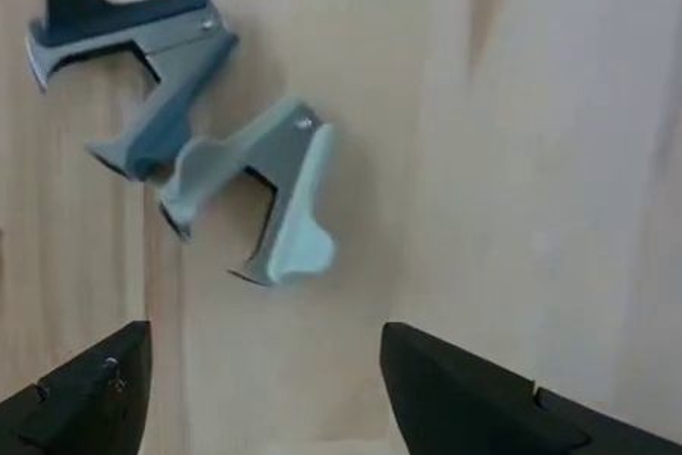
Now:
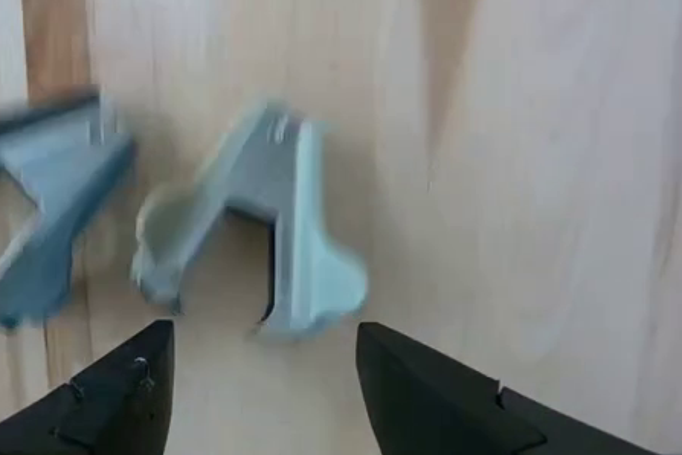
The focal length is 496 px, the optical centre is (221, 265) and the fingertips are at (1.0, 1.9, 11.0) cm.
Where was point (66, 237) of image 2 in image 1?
[180, 108]
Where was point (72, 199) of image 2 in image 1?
[184, 80]
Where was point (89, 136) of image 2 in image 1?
[201, 32]
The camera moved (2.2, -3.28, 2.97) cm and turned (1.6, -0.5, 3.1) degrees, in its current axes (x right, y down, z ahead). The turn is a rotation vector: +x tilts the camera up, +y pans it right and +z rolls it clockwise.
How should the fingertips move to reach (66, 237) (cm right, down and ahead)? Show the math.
In image 1: (180, 108)
Lens distortion: small
Without the rotation = (180, 108) rotated by (-1.6, 0.5, -3.1) degrees = (177, 126)
Disparity in x = 177 - 66 = 111 px
Pixels from centre = 177 - 221 = -44 px
Depth = (focal length * move right - pixels from centre * move ahead) / disparity = (496 * 2.2 - (-44) * 2.97) / 111 = (1091.2 - (-130.68)) / 111 = 1221.88 / 111 = 11.0 cm
Right of the camera = (x - centre x) * depth / focal length = (66 - 221) * 11.0 / 496 = -3.4 cm
Down from the camera = (y - centre y) * depth / focal length = (237 - 265) * 11.0 / 496 = -0.6 cm
Offset = (right, down, depth) - fingertips = (-3.4, -0.6, 11.0) - (1.0, 1.9, 11.0) = (-4.4, -2.5, 0.0) cm
Between the fingers? no
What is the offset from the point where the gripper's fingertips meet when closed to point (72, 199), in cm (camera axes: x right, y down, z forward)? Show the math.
In image 1: (184, 80)
Lens distortion: small
Without the rotation = (184, 80) rotated by (-1.6, 0.5, -3.1) degrees = (179, 98)
Disparity in x = 179 - 72 = 107 px
Pixels from centre = 179 - 221 = -42 px
Depth = (focal length * move right - pixels from centre * move ahead) / disparity = (496 * 2.2 - (-42) * 2.97) / 107 = (1091.2 - (-124.74)) / 107 = 1215.94 / 107 = 11.4 cm
Right of the camera = (x - centre x) * depth / focal length = (72 - 221) * 11.4 / 496 = -3.4 cm
Down from the camera = (y - centre y) * depth / focal length = (199 - 265) * 11.4 / 496 = -1.5 cm
Offset = (right, down, depth) - fingertips = (-3.4, -1.5, 11.4) - (1.0, 1.9, 11.0) = (-4.4, -3.4, 0.4) cm
Between the fingers? no
